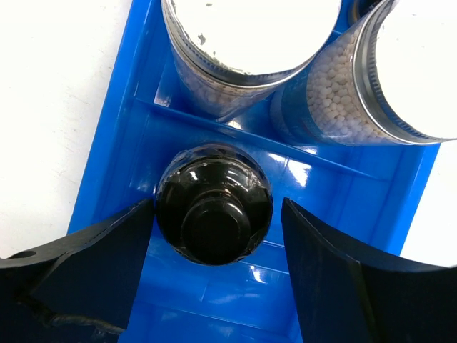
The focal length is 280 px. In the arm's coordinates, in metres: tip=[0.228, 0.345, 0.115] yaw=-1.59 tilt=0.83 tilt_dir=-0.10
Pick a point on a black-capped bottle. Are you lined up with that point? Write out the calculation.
Black-capped bottle: pixel (213, 214)
Spot straight below the gripper: (216, 206)
Error right in the picture ≈ -0.003 m
Error up in the picture ≈ 0.006 m (measured parallel to the ground, though from here the point appears below the landing spot)
Picture right, in the arm's axes = (cos(yaw), sin(yaw)) = (cos(-1.59), sin(-1.59)) = (-0.019, -1.000)
Picture up, in the arm's axes = (-sin(yaw), cos(yaw)) = (1.000, -0.019)
Move = error right × picture right + error up × picture up = -0.003 × (-0.019, -1.000) + 0.006 × (1.000, -0.019) = (0.006, 0.003) m
Goal = tip + move = (0.228, 0.345) + (0.006, 0.003) = (0.234, 0.348) m
Length of the move = √(0.006² + 0.003²) = 0.007 m
Lined up (within 0.02 m)? 0.007 < 0.02, so yes
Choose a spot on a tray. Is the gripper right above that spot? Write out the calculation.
Tray: pixel (118, 121)
Spot straight below the gripper: (216, 206)
Error right in the picture ≈ -0.054 m
Error up in the picture ≈ 0.046 m
Picture right, in the arm's axes = (cos(yaw), sin(yaw)) = (cos(-1.59), sin(-1.59)) = (-0.019, -1.000)
Picture up, in the arm's axes = (-sin(yaw), cos(yaw)) = (1.000, -0.019)
Move = error right × picture right + error up × picture up = -0.054 × (-0.019, -1.000) + 0.046 × (1.000, -0.019) = (0.047, 0.053) m
Goal = tip + move = (0.228, 0.345) + (0.047, 0.053) = (0.275, 0.398) m
Length of the move = √(0.047² + 0.053²) = 0.071 m
Lined up (within 0.02 m)? 0.071 ≥ 0.02, so no
